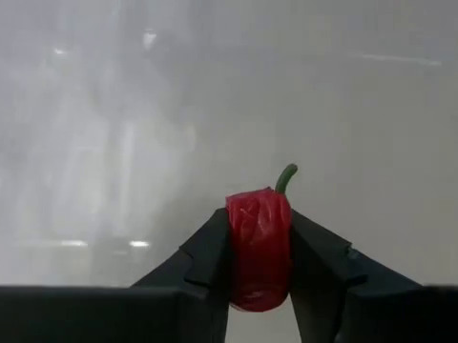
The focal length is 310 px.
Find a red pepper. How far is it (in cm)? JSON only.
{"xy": [258, 208], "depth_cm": 9.3}
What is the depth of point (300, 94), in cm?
17.6
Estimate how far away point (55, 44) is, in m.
0.161
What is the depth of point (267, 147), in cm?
16.8
